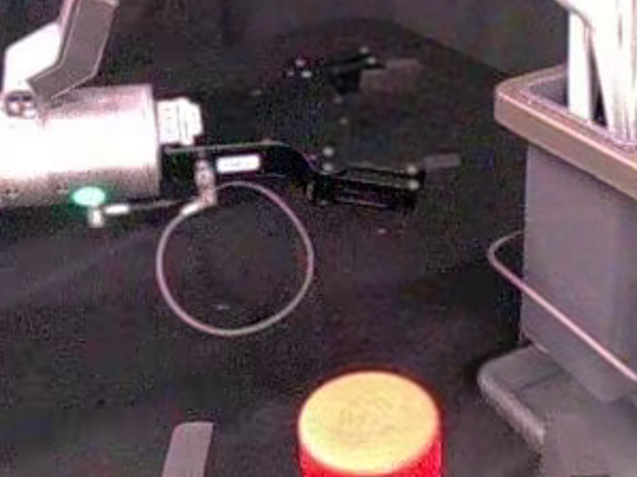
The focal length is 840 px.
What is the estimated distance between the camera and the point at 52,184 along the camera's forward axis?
40.0cm

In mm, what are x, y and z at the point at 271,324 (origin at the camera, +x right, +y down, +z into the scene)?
(-26, 46, 475)

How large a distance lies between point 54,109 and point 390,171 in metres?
0.165

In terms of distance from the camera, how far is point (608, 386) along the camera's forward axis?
1.134 ft

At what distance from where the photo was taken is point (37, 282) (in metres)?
0.525

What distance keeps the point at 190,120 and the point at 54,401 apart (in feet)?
0.533

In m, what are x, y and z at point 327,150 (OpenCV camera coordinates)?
(0.004, -0.044, 0.413)

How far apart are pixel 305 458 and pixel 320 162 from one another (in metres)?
0.248

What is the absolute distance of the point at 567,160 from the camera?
31.2cm

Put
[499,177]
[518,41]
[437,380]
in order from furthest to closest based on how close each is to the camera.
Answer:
[518,41], [499,177], [437,380]

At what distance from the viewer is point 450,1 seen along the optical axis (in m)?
0.904

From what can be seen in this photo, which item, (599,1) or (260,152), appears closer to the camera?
(599,1)

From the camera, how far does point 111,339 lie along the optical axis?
18.80 inches

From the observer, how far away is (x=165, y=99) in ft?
1.363

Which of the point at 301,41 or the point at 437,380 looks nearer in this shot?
the point at 437,380

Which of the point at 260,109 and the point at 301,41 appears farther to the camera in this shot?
the point at 301,41

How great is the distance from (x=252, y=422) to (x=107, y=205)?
129 millimetres

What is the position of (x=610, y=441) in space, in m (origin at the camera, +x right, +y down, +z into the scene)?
(0.127, 0.088, 0.377)

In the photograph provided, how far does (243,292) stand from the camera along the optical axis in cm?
50.0

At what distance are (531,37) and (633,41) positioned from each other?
0.681 m

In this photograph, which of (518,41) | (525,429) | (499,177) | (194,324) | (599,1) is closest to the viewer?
(599,1)

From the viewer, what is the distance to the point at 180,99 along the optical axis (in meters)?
0.417
